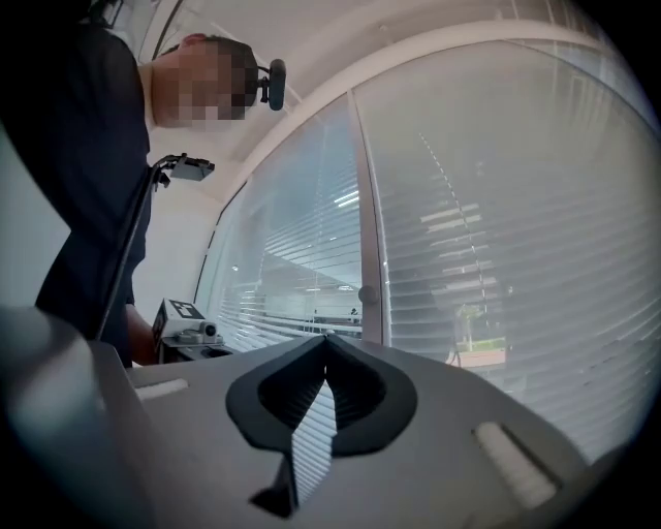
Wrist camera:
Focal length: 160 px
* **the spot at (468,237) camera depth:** 17.9 centimeters.
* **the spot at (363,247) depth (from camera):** 27.8 centimeters.
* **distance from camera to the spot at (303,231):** 46.7 centimeters.
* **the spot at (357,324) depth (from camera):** 26.6 centimeters.
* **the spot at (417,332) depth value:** 19.0 centimeters.
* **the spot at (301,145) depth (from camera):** 74.1 centimeters.
